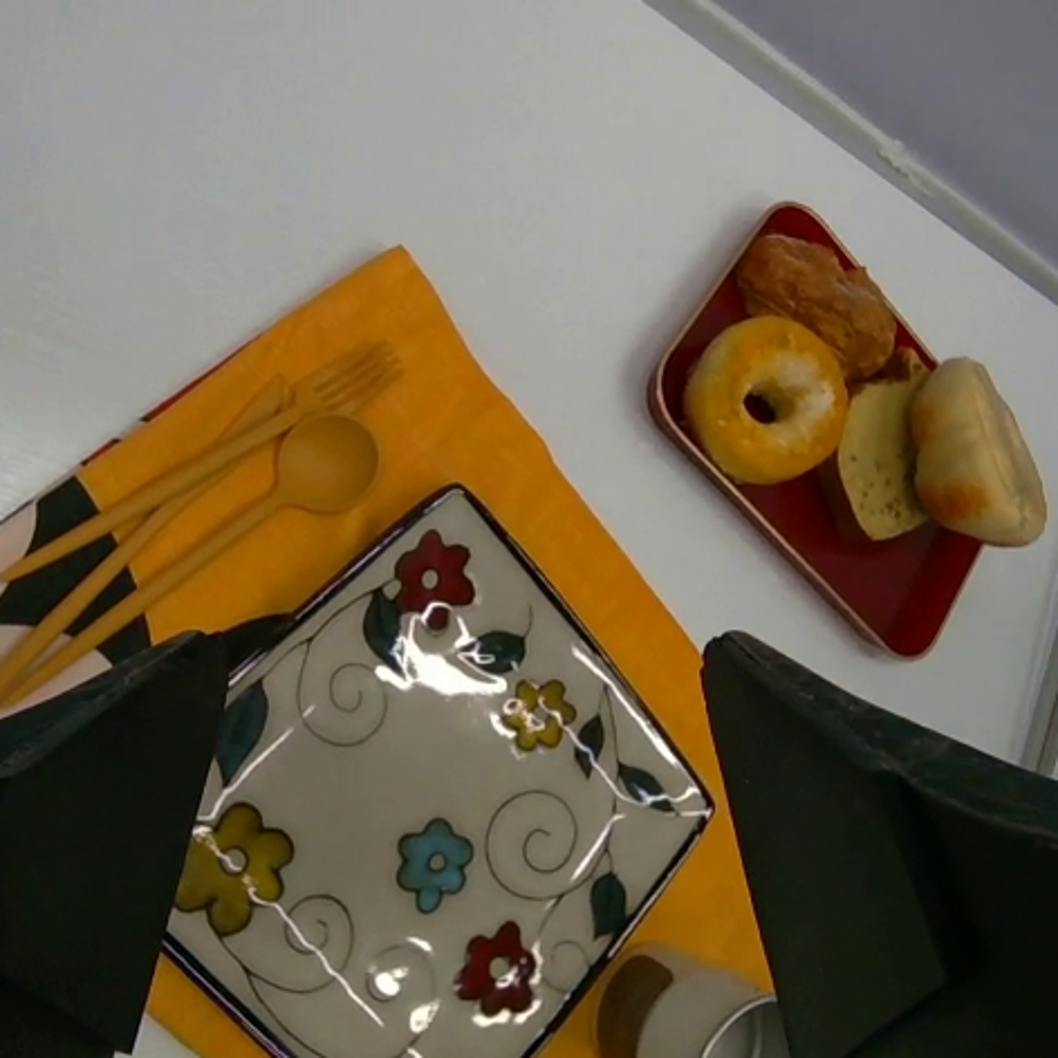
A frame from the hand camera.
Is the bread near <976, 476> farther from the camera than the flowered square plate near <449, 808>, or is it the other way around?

The bread

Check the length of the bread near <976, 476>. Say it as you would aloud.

Ten centimetres

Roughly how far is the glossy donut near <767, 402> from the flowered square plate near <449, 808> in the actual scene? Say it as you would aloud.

Twenty-seven centimetres

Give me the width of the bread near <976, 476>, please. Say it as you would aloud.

Six centimetres

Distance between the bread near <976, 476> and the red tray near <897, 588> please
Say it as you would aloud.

Nine centimetres

